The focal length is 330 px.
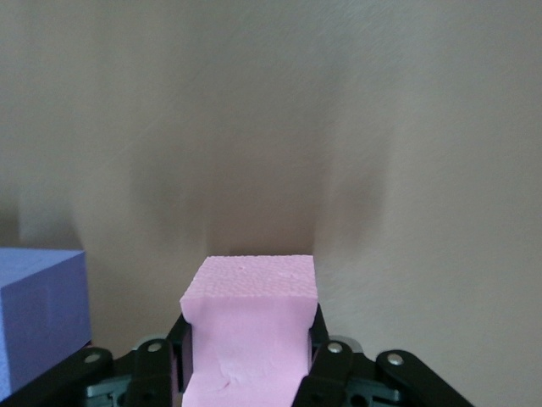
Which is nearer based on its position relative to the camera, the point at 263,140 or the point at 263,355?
the point at 263,355

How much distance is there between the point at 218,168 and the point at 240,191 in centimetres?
1.8

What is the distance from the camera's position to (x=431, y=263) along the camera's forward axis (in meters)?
0.184

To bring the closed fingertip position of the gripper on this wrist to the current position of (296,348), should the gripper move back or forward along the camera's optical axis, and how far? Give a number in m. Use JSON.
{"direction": "back", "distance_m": 0.033}

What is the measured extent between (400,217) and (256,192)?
0.083 m

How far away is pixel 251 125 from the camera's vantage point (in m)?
0.184

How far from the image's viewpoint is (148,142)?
191mm

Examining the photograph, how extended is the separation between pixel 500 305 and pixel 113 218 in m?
0.232

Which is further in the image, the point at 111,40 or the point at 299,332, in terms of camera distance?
the point at 111,40

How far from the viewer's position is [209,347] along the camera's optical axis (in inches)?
5.23

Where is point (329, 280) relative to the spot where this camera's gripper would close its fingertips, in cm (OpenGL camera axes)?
(4.3, 2.0, -2.8)

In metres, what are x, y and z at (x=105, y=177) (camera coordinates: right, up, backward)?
(-0.101, 0.018, -0.197)

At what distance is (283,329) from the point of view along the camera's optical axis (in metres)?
0.130

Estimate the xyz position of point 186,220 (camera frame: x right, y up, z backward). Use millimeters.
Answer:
(-52, -8, -196)

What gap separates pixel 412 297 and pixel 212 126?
15.0 cm

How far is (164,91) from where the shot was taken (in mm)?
186

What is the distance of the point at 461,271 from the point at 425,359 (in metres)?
0.056

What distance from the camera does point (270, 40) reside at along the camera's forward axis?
0.177 metres

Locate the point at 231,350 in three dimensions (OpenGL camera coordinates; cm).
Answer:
(-1.7, -5.8, -13.2)

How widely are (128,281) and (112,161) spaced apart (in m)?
0.075

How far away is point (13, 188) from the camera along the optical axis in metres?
0.204

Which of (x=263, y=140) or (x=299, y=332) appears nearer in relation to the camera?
(x=299, y=332)

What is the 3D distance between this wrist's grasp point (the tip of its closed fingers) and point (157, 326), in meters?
0.078

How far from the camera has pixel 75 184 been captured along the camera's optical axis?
199 millimetres

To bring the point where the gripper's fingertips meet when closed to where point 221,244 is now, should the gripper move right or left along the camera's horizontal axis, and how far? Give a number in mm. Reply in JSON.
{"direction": "left", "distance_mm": 21}
